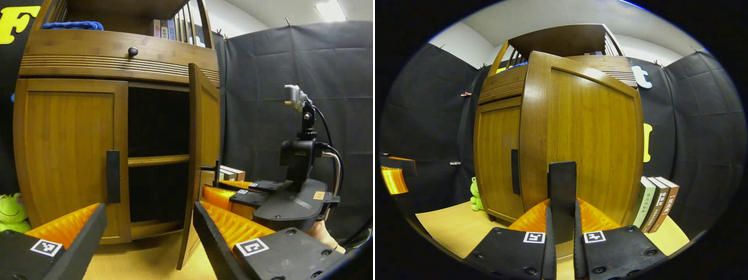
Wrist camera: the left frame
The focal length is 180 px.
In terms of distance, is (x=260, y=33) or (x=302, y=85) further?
(x=260, y=33)

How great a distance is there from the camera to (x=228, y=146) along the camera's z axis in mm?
1477

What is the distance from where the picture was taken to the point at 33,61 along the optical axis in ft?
0.90

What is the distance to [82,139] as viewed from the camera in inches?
14.48

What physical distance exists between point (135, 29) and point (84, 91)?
25.89 inches

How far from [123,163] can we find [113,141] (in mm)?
66

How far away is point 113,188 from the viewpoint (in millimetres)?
390

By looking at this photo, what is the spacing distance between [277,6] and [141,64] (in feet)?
10.27

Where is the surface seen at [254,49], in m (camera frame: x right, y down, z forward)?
(0.598, -0.789, 1.242)

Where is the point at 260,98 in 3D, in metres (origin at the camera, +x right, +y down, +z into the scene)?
(0.574, -0.333, 1.261)

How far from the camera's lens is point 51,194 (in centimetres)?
33.6

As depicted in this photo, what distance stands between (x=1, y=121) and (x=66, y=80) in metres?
0.60

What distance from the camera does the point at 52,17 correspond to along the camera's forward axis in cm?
37.1

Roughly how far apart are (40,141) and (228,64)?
1.54m

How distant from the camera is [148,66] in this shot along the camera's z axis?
429 mm

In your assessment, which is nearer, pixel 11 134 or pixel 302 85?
pixel 11 134

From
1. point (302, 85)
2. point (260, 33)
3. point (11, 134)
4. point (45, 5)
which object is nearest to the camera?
point (45, 5)

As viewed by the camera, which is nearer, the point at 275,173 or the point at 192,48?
the point at 192,48

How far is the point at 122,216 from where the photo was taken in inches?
17.45

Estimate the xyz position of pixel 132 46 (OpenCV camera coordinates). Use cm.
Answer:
(-13.4, -28.1, 40.3)

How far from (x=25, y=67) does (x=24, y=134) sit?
7.28 inches

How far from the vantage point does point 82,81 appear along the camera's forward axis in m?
0.35

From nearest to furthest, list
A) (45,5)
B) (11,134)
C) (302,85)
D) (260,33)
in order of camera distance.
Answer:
(45,5), (11,134), (302,85), (260,33)
